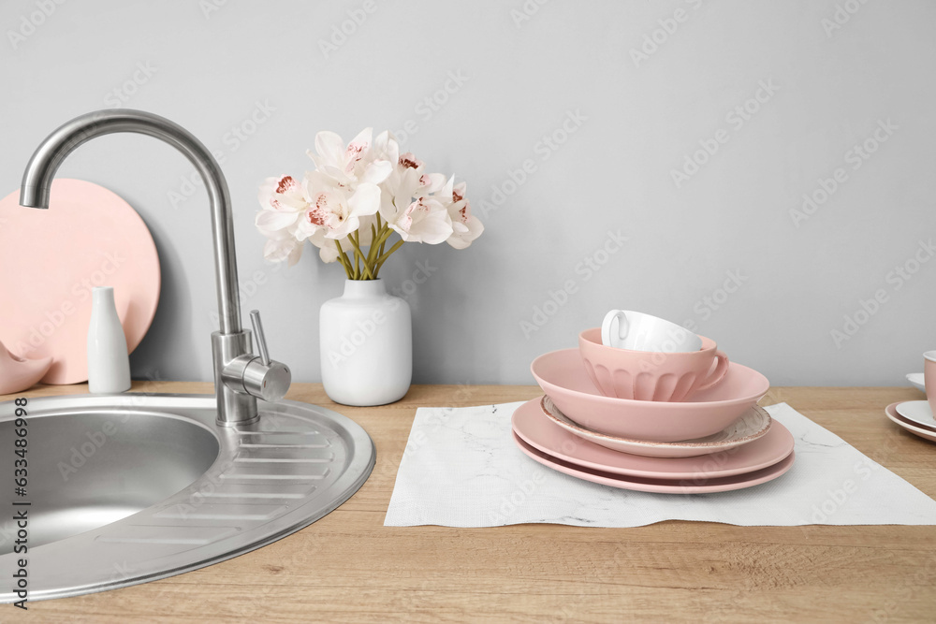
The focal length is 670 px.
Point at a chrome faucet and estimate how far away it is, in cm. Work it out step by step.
Location: (230, 339)
Endpoints: (90, 114), (278, 398)
Span in the image = sqrt((278 - 90)**2 + (398 - 114)**2) = 341 px
True span ~ 35.4 cm
Distance = focal length * true span / span in the image = 670 * 35.4 / 341 = 69.6 cm
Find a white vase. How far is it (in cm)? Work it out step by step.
Location: (366, 345)
Endpoints: (364, 280), (368, 404)
Span in the image = sqrt((368 - 364)**2 + (404 - 280)**2) = 124 px
True span ~ 14.8 cm
Distance = focal length * true span / span in the image = 670 * 14.8 / 124 = 80.0 cm
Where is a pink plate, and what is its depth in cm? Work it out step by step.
Location: (647, 466)
Endpoints: (515, 432), (787, 455)
Span in the image = sqrt((787 - 515)**2 + (455 - 432)**2) = 273 px
True span ~ 24.3 cm
Distance = focal length * true span / span in the image = 670 * 24.3 / 273 = 59.6 cm
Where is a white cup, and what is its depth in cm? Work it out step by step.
Location: (646, 333)
Endpoints: (601, 326), (701, 342)
Span in the image = sqrt((701 - 601)**2 + (342 - 326)**2) = 101 px
True span ~ 10.0 cm
Distance = focal length * true span / span in the image = 670 * 10.0 / 101 = 66.3 cm
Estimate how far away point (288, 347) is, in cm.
93.4
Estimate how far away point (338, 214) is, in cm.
73.2
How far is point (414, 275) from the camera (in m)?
0.900
